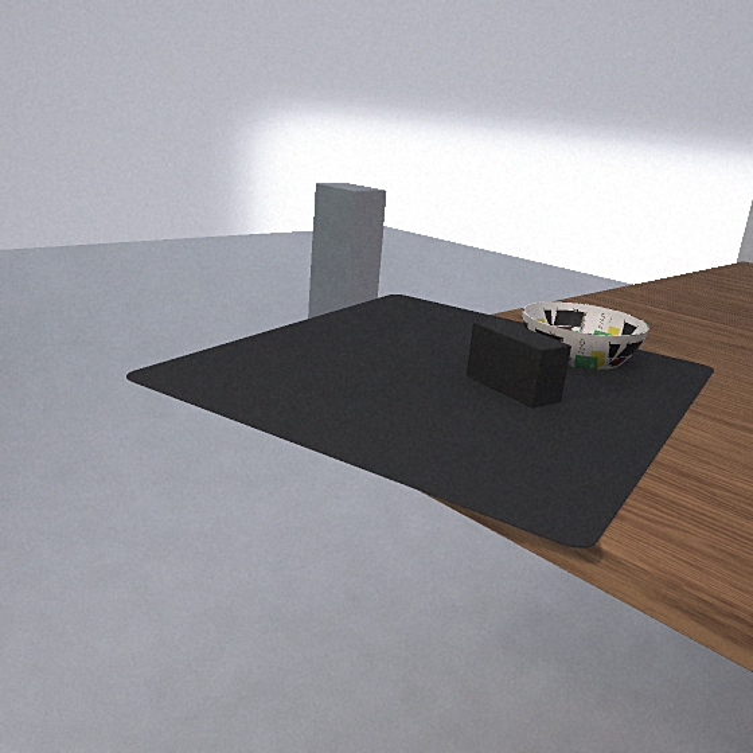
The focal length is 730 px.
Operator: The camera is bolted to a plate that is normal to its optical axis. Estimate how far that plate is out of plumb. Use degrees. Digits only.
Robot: 20
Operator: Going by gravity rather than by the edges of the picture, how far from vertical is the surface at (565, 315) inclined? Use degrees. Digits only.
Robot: 20
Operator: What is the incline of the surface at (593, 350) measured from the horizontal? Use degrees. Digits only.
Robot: 67
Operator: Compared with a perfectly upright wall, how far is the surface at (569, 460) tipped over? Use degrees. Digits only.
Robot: 90
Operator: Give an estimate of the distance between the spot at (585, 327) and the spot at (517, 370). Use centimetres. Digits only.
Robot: 21.7
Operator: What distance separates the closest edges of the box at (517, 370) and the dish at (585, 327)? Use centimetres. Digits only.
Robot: 5.9
